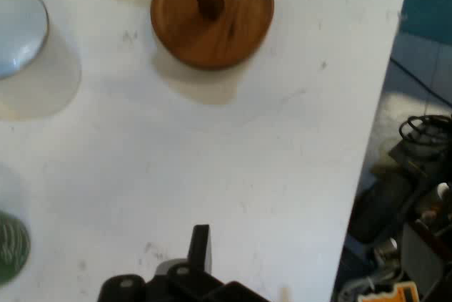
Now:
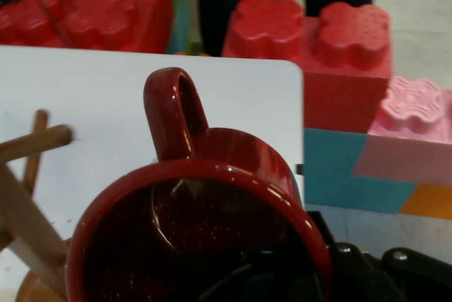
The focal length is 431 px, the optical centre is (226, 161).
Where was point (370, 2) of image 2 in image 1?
out of view
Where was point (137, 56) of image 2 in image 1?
out of view
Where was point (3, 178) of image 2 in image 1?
out of view
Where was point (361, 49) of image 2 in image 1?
out of view
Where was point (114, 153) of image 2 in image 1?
out of view
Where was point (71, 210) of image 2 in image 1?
out of view
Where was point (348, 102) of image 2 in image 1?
out of view
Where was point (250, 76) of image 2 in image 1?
out of view
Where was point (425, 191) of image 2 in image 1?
out of view
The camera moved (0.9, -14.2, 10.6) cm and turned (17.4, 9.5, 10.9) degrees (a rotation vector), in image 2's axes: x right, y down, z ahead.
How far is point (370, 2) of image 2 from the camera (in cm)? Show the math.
Same point in image 1: out of view, so can't triangulate
Depth ≈ 84.3 cm
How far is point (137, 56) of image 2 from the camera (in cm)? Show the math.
Same point in image 1: out of view, so can't triangulate
Depth ≈ 65.3 cm
